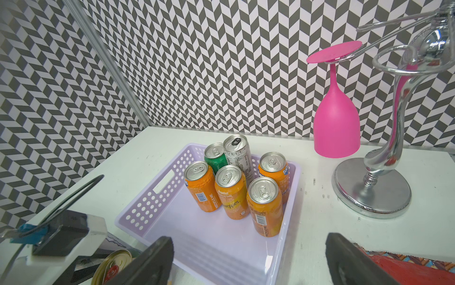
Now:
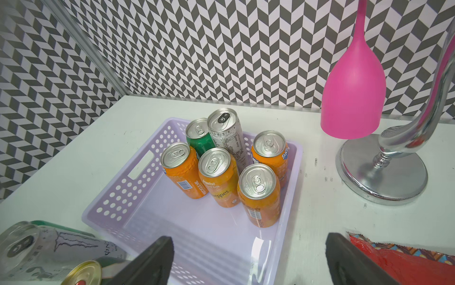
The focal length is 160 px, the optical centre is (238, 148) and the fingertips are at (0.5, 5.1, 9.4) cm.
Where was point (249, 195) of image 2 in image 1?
[256, 200]
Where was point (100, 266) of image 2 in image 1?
[131, 256]
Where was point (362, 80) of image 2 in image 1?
[339, 113]
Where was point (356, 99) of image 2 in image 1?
[337, 127]
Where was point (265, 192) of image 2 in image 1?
[269, 198]
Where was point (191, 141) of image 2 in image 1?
[209, 160]
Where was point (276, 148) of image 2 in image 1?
[278, 165]
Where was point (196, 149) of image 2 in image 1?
[212, 167]
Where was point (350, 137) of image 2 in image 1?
[337, 156]
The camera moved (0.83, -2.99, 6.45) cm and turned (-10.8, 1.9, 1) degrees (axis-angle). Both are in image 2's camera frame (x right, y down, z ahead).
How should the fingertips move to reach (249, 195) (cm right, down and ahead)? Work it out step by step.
In image 1: (256, 200)
Lens distortion: small
With the camera's turn undone = (256, 200) rotated by (10.8, -1.9, -1) degrees = (251, 168)
Parallax in y = 168 - 195 = -27 px
Pixels from centre = 168 - 148 = 20 px
Depth = (focal length * move down - pixels from centre * move ahead) / parallax = (160 * (-2.99) - 20 * 6.45) / (-27) = (-478.4 - 129) / (-27) = -607.4 / (-27) = 22.5 cm
Right of the camera ≈ 1.6 cm
Down from the camera ≈ 6.1 cm
Offset = (right, down, depth) - fingertips = (1.6, 6.1, 22.5) - (0.5, 5.1, 9.4) = (1.1, 1.0, 13.1) cm
Between the fingers? no
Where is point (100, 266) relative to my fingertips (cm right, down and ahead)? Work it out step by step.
In image 1: (131, 256)
Lens distortion: small
With the camera's turn undone = (131, 256) rotated by (10.8, -1.9, -1) degrees = (136, 220)
Parallax in y = 220 - 266 = -46 px
Pixels from centre = 220 - 148 = 72 px
Depth = (focal length * move down - pixels from centre * move ahead) / parallax = (160 * (-2.99) - 72 * 6.45) / (-46) = (-478.4 - 464.4) / (-46) = -942.8 / (-46) = 20.5 cm
Right of the camera ≈ -18.0 cm
Down from the camera ≈ 14.1 cm
Offset = (right, down, depth) - fingertips = (-18.0, 14.1, 20.5) - (0.5, 5.1, 9.4) = (-18.5, 9.0, 11.1) cm
Between the fingers? no
